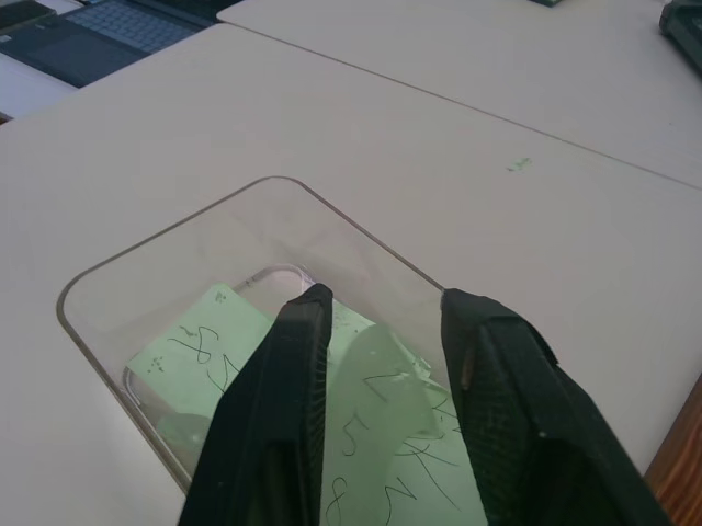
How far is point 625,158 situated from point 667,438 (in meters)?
0.231

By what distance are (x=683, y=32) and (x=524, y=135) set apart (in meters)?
0.262

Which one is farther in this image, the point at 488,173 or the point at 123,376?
the point at 488,173

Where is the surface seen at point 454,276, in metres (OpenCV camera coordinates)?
(0.057, 0.006, 0.238)

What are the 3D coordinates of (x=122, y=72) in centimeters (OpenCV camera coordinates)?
(-19.7, -16.7, 37.1)

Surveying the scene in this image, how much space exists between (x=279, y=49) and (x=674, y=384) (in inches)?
15.92

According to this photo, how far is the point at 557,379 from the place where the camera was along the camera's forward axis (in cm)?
6.4

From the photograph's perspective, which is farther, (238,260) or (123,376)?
(238,260)

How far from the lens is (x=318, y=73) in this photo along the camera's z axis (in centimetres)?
38.7

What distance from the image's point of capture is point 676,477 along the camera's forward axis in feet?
0.549

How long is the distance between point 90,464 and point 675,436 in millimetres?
237

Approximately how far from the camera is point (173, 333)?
0.197m

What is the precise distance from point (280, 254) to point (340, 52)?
0.874 feet

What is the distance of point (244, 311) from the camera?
208 mm

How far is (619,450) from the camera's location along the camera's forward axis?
61mm

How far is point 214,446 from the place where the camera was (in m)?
0.062

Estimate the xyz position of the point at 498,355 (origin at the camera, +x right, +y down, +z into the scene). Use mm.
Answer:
(23, 14, 69)

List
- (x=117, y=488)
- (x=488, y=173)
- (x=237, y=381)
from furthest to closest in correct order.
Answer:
1. (x=488, y=173)
2. (x=117, y=488)
3. (x=237, y=381)

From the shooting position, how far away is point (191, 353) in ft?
0.626

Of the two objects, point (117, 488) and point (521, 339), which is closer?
point (521, 339)

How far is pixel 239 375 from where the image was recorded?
70 millimetres

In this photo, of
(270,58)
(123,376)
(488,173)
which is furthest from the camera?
(270,58)

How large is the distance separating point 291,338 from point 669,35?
1.974 feet
